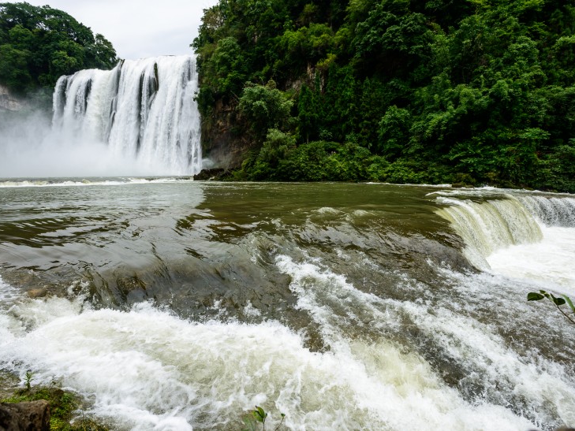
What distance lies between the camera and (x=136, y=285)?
3858mm

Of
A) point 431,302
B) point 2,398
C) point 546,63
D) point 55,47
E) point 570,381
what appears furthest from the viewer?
point 55,47

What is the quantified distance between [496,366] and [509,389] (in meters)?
0.25

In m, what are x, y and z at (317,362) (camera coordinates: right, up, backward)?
(0.31, -1.54, -2.83)

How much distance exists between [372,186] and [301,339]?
1193cm

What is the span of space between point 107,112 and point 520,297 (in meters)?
35.6

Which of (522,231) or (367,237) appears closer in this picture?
(367,237)

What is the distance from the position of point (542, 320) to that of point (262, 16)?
2981 cm

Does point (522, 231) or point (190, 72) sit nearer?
point (522, 231)

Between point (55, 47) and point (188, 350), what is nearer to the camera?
point (188, 350)

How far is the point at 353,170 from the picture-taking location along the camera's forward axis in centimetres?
1734

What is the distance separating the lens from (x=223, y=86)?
23965 millimetres

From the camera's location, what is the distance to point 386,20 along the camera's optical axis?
62.5ft

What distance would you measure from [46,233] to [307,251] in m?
5.02

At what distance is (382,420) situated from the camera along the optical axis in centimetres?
225

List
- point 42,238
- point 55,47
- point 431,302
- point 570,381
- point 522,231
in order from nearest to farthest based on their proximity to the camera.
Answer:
point 570,381
point 431,302
point 42,238
point 522,231
point 55,47

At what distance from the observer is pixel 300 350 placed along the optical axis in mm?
2995

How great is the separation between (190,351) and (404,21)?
23429mm

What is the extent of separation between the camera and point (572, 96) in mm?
13321

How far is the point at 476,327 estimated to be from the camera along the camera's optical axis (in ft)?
10.8

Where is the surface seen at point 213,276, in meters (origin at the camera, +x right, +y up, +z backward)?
(-1.13, -0.93, -4.18)

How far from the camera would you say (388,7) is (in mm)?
19200

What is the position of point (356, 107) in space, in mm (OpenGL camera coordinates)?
(5245, 8132, -20375)
